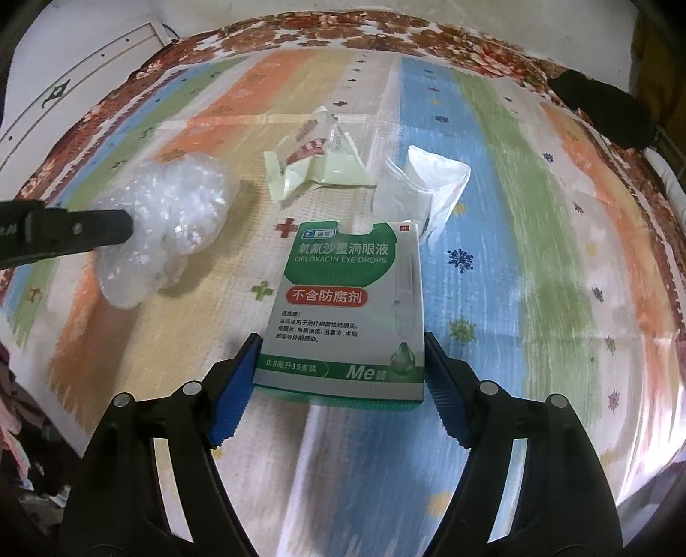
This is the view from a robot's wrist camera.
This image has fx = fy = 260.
Query: Give a pixel on the crumpled white tissue, and its distance along the optical axis in centimetres.
Result: (424, 188), 15.2 centimetres
Query: Seen from the camera, which is farther off, the spot at pixel (191, 334) or the yellow-green wrapper?
Result: the yellow-green wrapper
